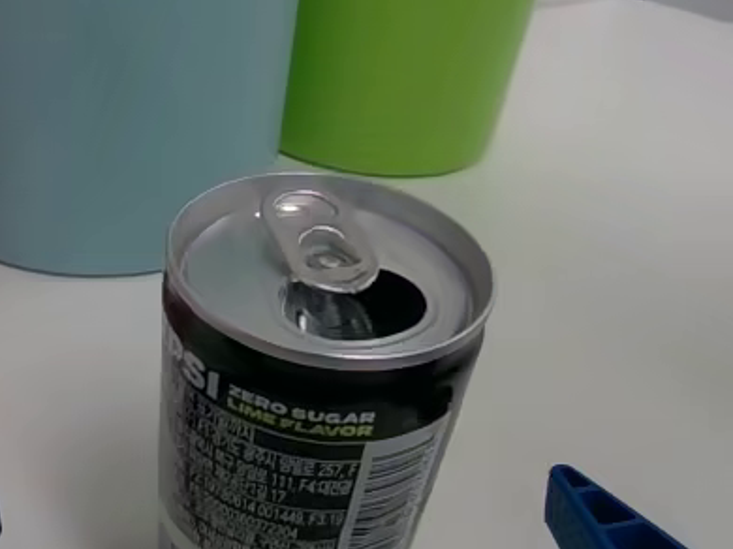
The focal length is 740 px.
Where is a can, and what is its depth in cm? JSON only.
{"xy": [324, 433], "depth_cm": 10.5}
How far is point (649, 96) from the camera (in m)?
0.518
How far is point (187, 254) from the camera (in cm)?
11.8
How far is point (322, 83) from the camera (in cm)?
34.8
